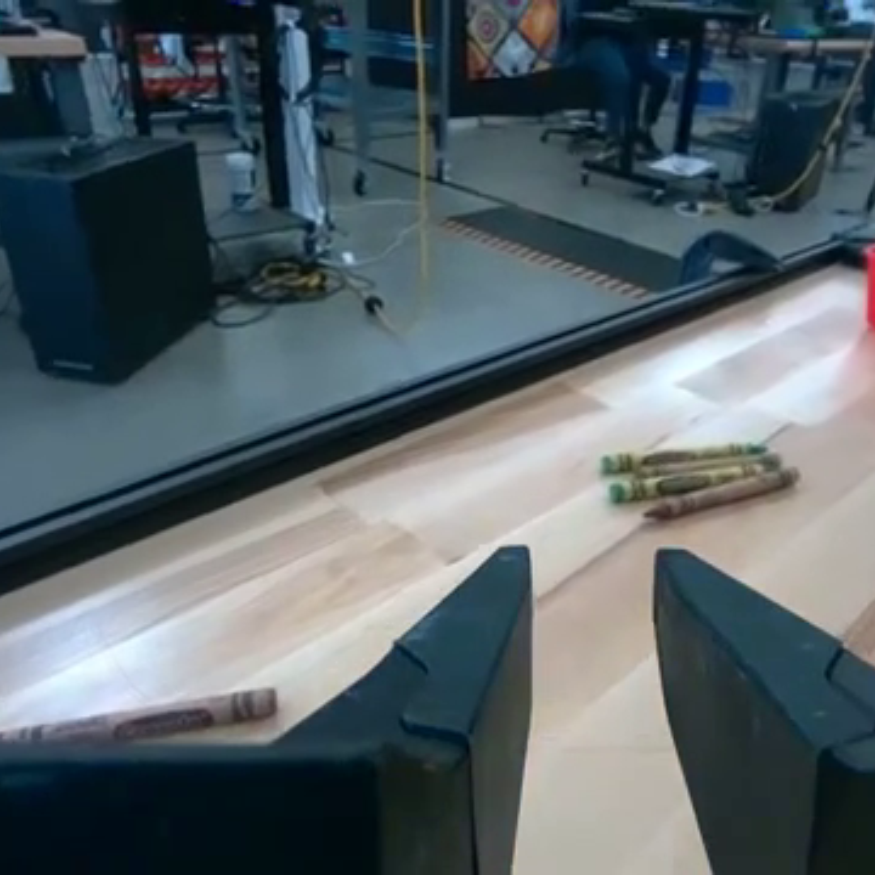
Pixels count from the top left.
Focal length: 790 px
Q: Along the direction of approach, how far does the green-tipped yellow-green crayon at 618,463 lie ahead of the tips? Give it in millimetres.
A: 268
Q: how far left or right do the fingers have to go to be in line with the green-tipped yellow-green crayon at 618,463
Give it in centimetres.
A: right by 3.5
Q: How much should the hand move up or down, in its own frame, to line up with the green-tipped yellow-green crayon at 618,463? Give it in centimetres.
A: down by 8.7
